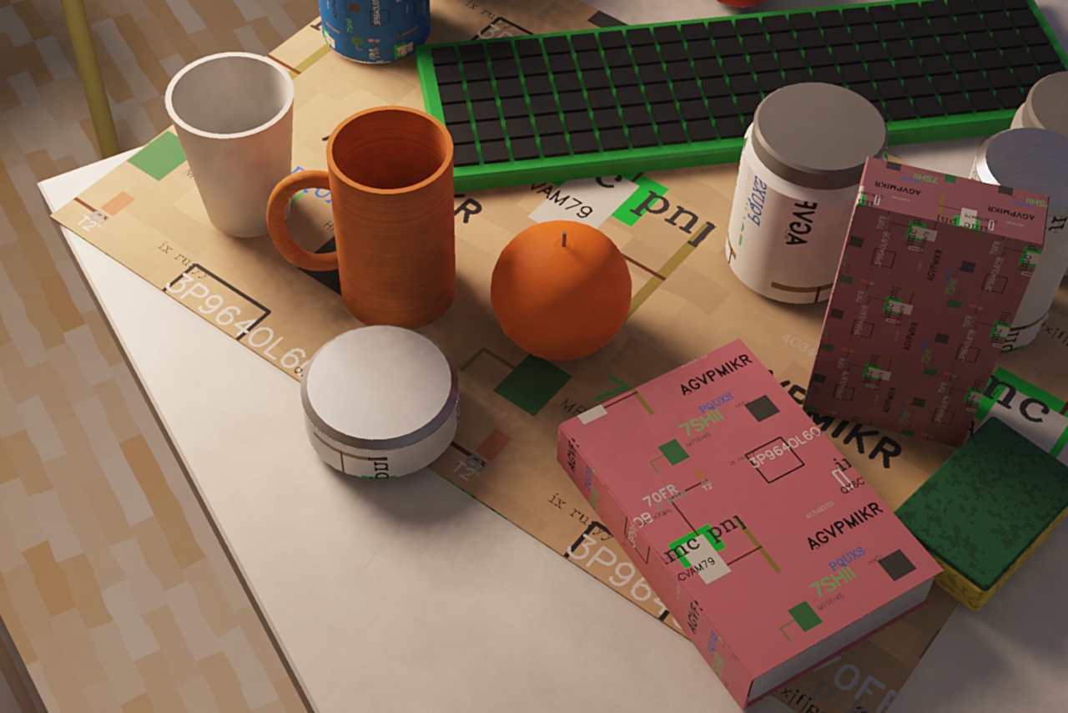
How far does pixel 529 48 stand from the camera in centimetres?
103.1

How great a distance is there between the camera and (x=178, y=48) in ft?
8.11

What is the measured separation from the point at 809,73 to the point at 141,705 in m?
1.13

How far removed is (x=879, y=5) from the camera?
1073 millimetres

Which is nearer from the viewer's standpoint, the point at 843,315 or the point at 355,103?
the point at 843,315

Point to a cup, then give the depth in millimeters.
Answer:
(239, 159), 879 millimeters

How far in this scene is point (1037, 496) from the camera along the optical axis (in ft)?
2.64

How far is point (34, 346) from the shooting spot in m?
2.09

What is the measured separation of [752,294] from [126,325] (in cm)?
36.7

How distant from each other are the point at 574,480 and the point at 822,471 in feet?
0.43

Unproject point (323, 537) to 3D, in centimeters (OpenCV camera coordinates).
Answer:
(-11.0, 9.4, 81.1)

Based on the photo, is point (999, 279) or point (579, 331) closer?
point (999, 279)

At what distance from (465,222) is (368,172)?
0.09 metres

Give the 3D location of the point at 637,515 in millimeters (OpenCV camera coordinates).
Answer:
(52, 80, 784)

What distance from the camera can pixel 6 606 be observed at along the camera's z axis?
72.35 inches

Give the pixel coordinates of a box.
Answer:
[924, 300]

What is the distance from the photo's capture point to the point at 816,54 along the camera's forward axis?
1034 mm

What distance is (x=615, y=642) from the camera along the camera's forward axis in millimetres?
777
